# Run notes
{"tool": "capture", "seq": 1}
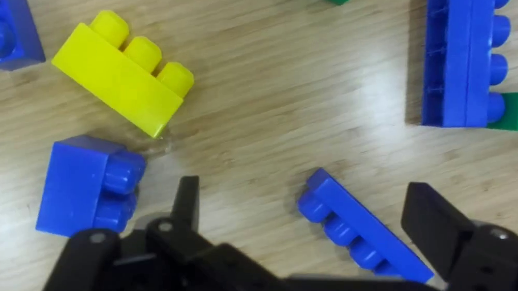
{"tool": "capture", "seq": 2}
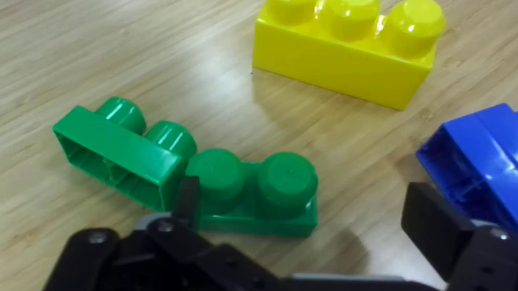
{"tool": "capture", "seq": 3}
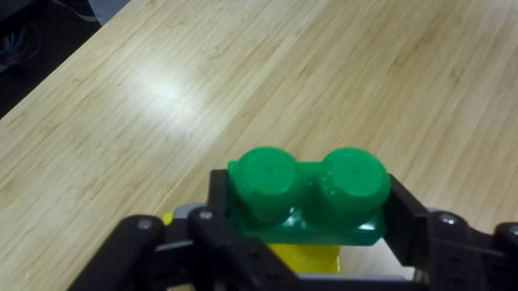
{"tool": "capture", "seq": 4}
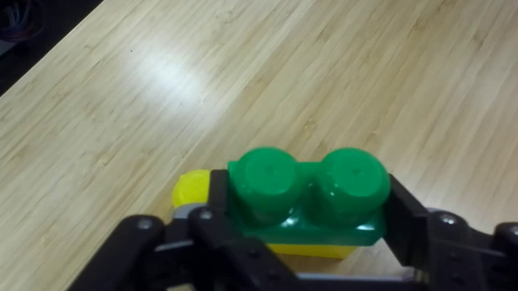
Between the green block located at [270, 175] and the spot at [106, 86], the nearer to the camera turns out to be the green block located at [270, 175].
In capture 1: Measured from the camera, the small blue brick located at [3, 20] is 26 centimeters away.
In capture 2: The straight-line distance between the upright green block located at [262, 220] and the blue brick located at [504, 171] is 11 centimeters.
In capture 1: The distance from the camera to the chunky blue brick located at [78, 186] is 25 centimeters.
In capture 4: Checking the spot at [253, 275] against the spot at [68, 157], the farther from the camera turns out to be the spot at [68, 157].
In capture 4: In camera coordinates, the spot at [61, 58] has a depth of 29 centimeters.
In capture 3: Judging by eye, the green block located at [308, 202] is 15 centimeters from the camera.
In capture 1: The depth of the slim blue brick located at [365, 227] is 30 centimeters.
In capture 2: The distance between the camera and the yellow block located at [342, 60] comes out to 21 centimeters.
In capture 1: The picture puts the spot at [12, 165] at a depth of 30 centimeters.
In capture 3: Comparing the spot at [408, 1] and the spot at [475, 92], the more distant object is the spot at [408, 1].
